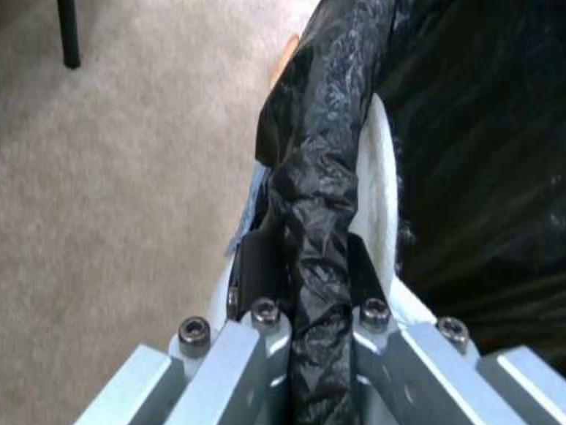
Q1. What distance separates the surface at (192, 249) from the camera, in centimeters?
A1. 50.8 centimeters

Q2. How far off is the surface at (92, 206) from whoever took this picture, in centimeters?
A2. 47.9 centimeters

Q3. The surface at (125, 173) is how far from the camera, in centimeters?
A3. 52.1 centimeters

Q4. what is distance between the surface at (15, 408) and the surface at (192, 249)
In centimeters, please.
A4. 24.3 centimeters

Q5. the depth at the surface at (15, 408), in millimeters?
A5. 350 millimeters

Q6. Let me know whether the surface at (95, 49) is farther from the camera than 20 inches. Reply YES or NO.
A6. YES

